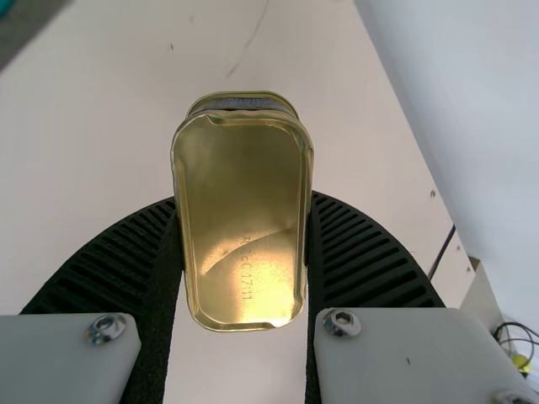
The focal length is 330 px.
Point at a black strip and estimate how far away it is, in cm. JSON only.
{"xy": [451, 231], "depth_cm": 75.8}
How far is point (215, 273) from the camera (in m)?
0.12
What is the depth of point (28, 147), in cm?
24.1
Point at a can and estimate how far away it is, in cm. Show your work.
Location: (242, 155)
Opposite edges: (178, 213), (309, 210)
Size in pixels = √((309 − 178)² + (213 − 210)²) = 131 px
Physical size ≈ 4.6 cm
Distance from the camera = focal length × physical size ÷ size in pixels = 330 × 4.6 ÷ 131 = 11.6 cm
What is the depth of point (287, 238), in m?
0.12
